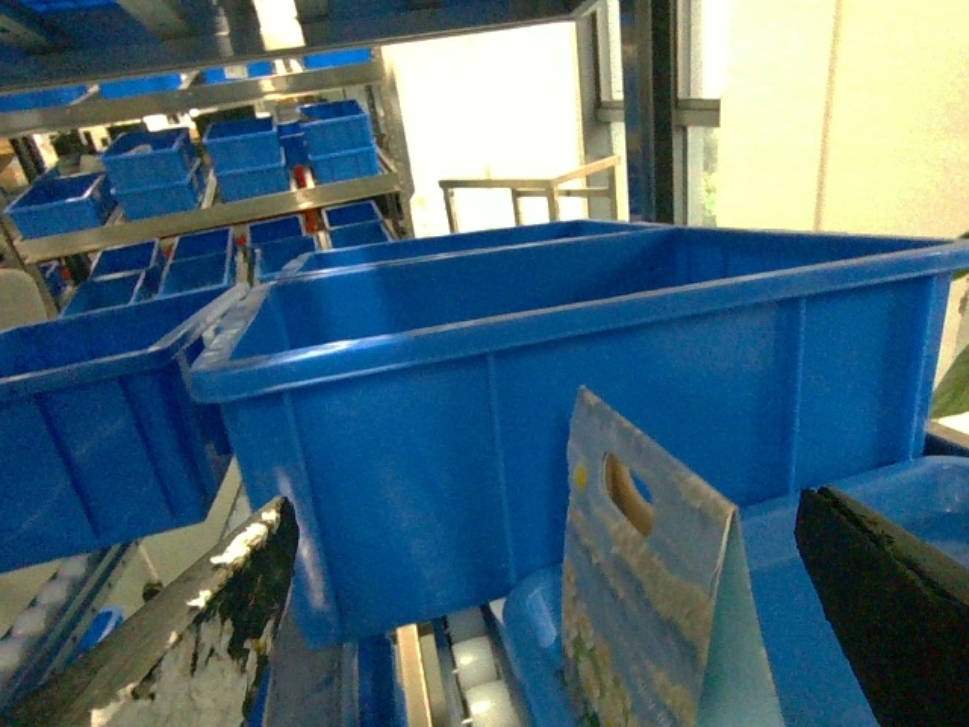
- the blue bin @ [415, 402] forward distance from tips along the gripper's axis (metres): 0.182
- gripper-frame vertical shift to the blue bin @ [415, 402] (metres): 0.097 down
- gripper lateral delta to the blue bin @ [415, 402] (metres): 0.050 left
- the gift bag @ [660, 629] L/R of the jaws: right
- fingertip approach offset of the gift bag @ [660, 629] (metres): 0.057
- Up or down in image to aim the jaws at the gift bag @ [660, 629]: down
